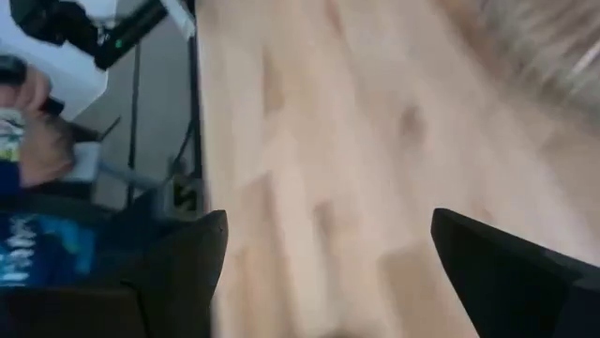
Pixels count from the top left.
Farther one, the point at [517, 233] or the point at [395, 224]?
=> the point at [395, 224]
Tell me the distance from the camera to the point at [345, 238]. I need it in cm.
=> approximately 26.7 centimetres
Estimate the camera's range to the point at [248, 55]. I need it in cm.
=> approximately 40.8 centimetres
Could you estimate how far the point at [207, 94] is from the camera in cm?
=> approximately 42.9 centimetres
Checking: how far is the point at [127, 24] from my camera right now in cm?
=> approximately 60.2 centimetres
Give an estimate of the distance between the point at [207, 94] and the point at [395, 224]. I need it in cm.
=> approximately 31.7 centimetres
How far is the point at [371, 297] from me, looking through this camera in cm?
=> approximately 24.2 centimetres
